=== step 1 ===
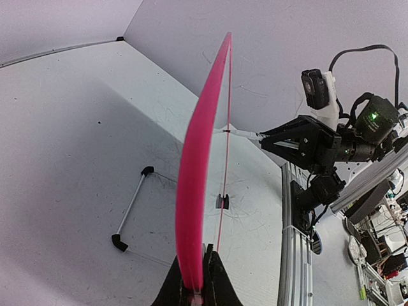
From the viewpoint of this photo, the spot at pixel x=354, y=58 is 0.510 metres away.
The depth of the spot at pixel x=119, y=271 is 0.231 metres.
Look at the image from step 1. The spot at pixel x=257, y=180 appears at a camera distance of 0.564 metres.
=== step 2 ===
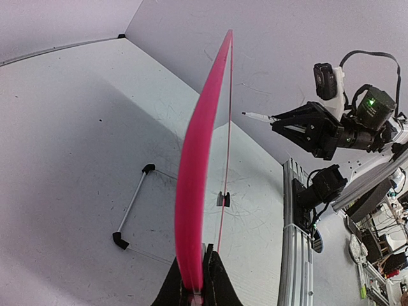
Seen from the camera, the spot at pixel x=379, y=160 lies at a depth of 0.447 metres.
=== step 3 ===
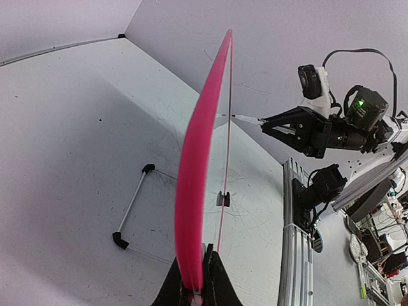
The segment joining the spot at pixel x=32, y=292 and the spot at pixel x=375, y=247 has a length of 1.629 metres.
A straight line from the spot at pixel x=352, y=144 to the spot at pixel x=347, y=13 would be 0.451 metres long.
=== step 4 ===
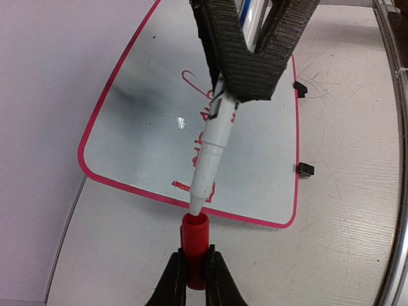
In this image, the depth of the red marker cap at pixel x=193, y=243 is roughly 0.081 metres.
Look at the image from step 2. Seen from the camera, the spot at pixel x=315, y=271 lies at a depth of 0.440 metres.
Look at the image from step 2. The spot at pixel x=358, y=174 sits 0.466 metres from the camera.
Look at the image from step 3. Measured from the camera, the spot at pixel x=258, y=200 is 0.500 metres away.
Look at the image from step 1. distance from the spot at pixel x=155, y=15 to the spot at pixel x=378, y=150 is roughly 0.724 metres
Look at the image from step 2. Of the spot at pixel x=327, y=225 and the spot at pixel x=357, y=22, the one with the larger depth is the spot at pixel x=327, y=225.
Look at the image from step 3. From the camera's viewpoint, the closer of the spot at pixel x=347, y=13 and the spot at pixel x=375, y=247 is the spot at pixel x=347, y=13.
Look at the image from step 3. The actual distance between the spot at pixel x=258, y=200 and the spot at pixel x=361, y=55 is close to 0.545 metres.
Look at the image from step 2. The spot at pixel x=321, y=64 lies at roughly 0.271 metres from the camera.
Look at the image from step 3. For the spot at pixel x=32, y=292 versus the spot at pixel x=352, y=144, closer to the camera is the spot at pixel x=32, y=292.
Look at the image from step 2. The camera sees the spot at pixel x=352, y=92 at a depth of 0.557 metres.
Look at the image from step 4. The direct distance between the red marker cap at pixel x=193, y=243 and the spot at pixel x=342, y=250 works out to 0.286 metres.
